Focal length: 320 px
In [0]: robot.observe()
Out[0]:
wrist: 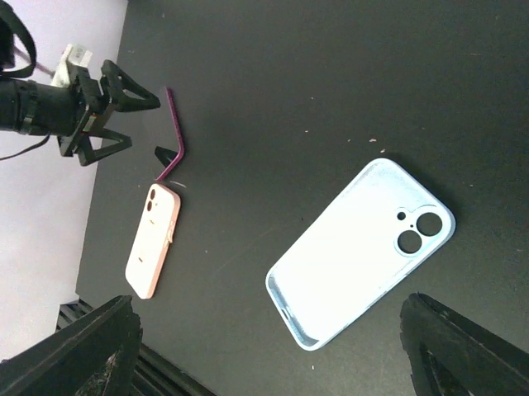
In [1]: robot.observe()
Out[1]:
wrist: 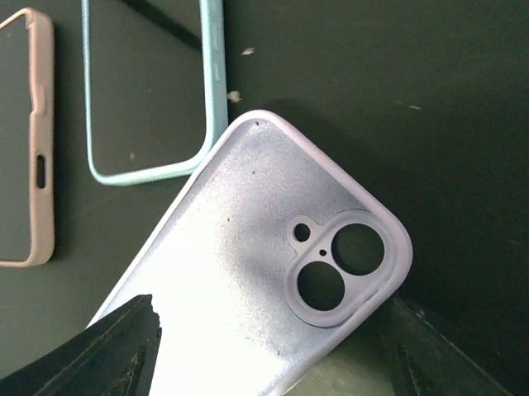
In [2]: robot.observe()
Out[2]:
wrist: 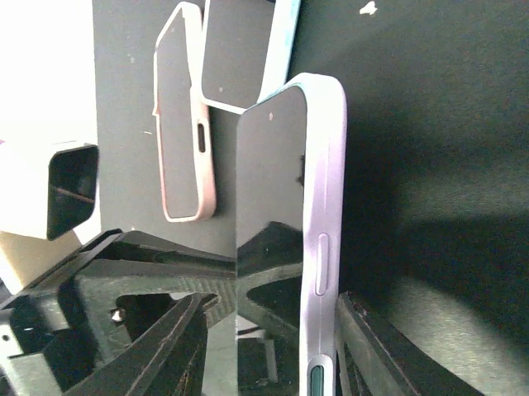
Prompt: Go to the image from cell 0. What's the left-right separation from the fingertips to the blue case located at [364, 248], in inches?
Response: 2.8 inches to the right

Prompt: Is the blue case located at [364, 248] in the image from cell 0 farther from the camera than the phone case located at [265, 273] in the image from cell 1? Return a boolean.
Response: True

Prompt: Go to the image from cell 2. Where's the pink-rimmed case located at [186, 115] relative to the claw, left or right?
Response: Left

